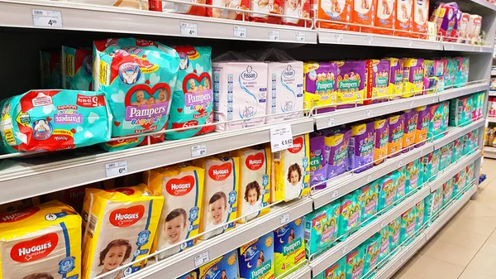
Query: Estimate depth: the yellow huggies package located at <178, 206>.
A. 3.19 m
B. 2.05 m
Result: B
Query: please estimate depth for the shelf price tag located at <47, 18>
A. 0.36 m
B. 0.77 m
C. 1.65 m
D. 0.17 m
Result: C
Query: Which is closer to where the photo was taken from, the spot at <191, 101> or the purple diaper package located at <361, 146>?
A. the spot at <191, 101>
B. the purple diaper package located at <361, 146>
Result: A
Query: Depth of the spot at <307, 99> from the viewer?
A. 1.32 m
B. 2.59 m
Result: B
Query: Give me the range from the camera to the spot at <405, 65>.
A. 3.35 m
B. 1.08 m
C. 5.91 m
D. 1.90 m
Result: A
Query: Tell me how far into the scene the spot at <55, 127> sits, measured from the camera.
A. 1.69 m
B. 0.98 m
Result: A
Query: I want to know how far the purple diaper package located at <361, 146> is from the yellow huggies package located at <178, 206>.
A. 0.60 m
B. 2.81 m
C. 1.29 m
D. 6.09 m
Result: C
